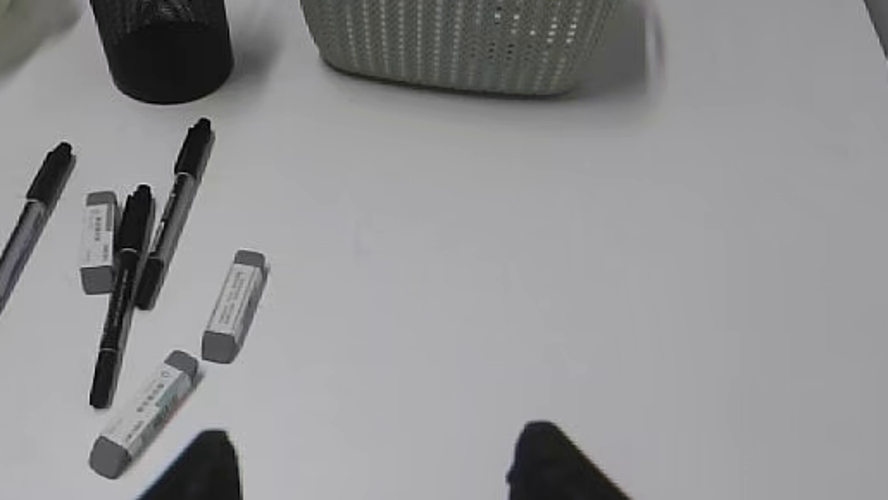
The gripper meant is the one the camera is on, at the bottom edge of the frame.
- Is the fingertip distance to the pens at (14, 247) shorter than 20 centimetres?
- No
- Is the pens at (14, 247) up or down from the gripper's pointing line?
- Down
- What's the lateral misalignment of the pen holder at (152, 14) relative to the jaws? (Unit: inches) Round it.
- 4 inches to the left
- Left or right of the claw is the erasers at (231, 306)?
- Left
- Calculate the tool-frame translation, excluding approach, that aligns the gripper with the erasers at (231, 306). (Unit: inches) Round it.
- 3 inches to the left, then 3 inches down
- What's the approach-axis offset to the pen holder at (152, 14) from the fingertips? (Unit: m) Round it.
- 0.39 metres
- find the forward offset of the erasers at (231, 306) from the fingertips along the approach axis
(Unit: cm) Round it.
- 27 centimetres
